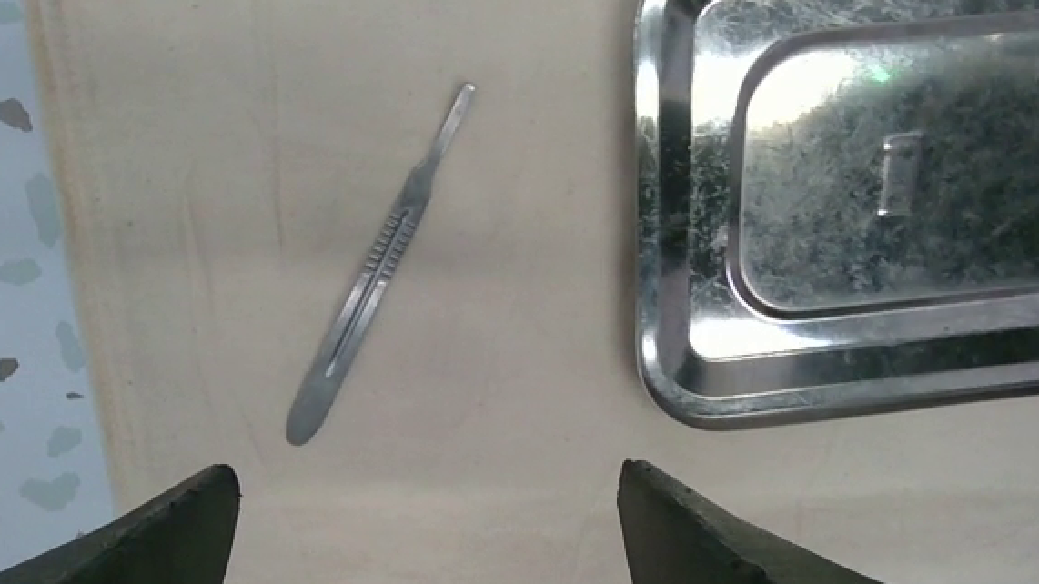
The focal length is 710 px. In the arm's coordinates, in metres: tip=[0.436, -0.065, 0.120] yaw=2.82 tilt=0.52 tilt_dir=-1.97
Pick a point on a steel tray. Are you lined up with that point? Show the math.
Steel tray: pixel (839, 66)
Spot straight below the gripper: (427, 332)
Error right in the image: about 0.130 m
Error up in the image: about 0.088 m
Image right, in the arm's axes = (cos(yaw), sin(yaw)) = (cos(2.82), sin(2.82)) = (-0.949, 0.316)
Image up, in the arm's axes = (-sin(yaw), cos(yaw)) = (-0.316, -0.949)
Move = error right * image right + error up * image up = 0.130 * (-0.949, 0.316) + 0.088 * (-0.316, -0.949) = (-0.151, -0.042) m
Goal = tip + move = (0.436, -0.065) + (-0.151, -0.042) = (0.285, -0.107) m
Length of the move = sqrt((-0.151)^2 + (-0.042)^2) = 0.157 m
Lined up (within 0.02 m)? 0.157 >= 0.02, so no
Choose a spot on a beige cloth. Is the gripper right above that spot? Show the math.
Beige cloth: pixel (252, 68)
Spot straight below the gripper: (427, 332)
Error right in the image: about -0.052 m
Error up in the image: about 0.084 m
Image right, in the arm's axes = (cos(yaw), sin(yaw)) = (cos(2.82), sin(2.82)) = (-0.949, 0.316)
Image up, in the arm's axes = (-sin(yaw), cos(yaw)) = (-0.316, -0.949)
Move = error right * image right + error up * image up = -0.052 * (-0.949, 0.316) + 0.084 * (-0.316, -0.949) = (0.023, -0.096) m
Goal = tip + move = (0.436, -0.065) + (0.023, -0.096) = (0.459, -0.161) m
Length of the move = sqrt(0.023^2 + (-0.096)^2) = 0.099 m
Lined up (within 0.02 m)? 0.099 >= 0.02, so no
